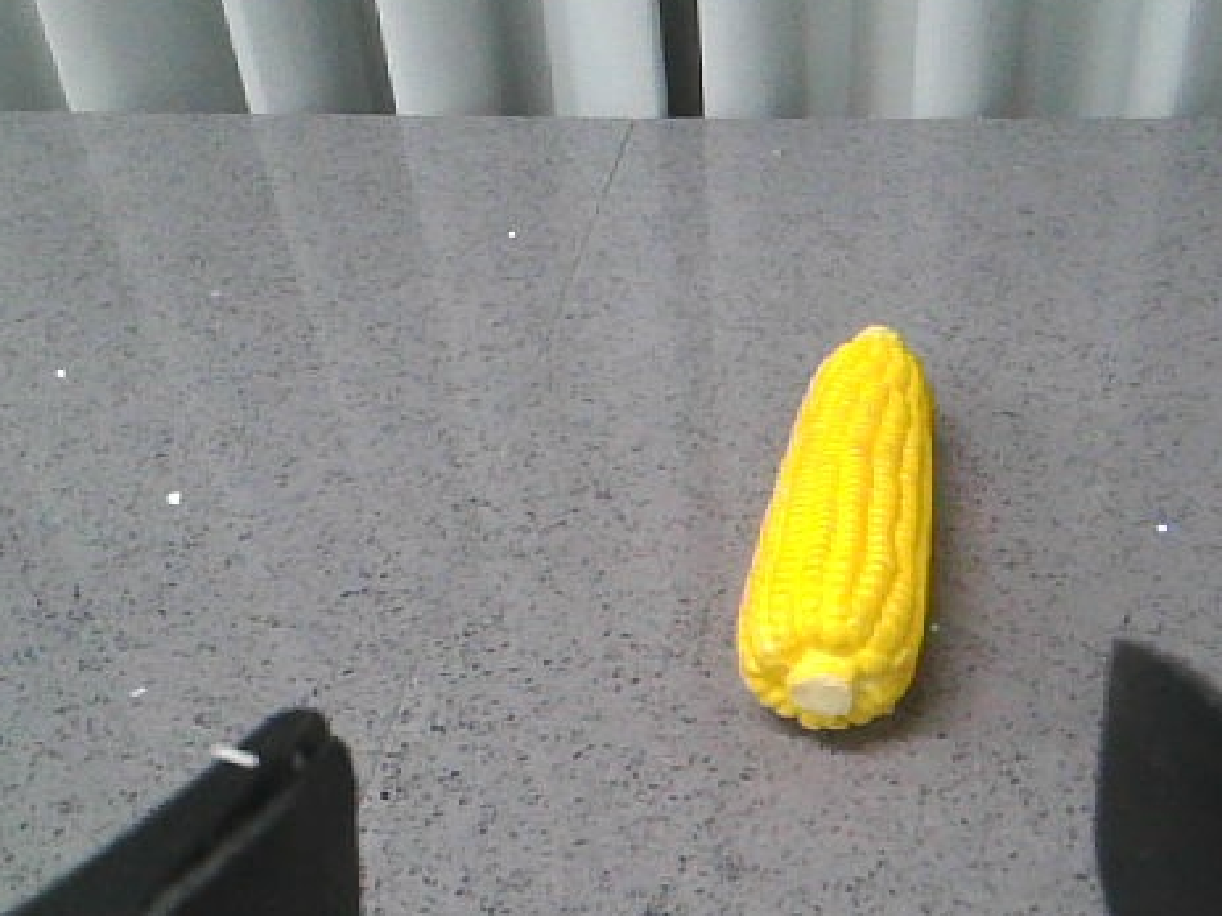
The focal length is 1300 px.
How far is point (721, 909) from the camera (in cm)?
31.7
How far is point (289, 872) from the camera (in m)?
0.099
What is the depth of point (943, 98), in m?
0.697
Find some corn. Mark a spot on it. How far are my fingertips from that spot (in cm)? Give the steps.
Where the fingertips would meet: at (742, 793), depth: about 11.7 cm
Corn: at (837, 579), depth: about 34.2 cm
Forward = object depth - fingertip depth = 34.2 - 11.7 = 22.5 cm
Right of the fingertips: about 3.1 cm
Down from the fingertips: about 0.6 cm
Straight-line distance = sqrt(forward^2 + right^2 + down^2) = sqrt(22.5^2 + 3.1^2 + 0.6^2) = 22.7 cm
